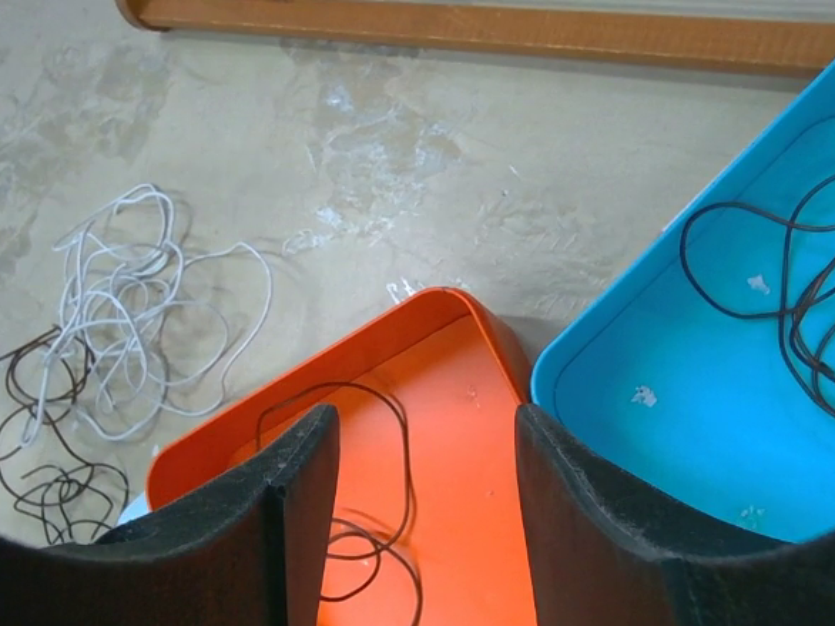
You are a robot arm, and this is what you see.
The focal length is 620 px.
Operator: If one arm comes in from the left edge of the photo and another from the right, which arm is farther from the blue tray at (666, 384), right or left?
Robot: left
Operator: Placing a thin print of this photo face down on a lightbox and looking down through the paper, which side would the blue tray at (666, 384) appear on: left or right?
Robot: left
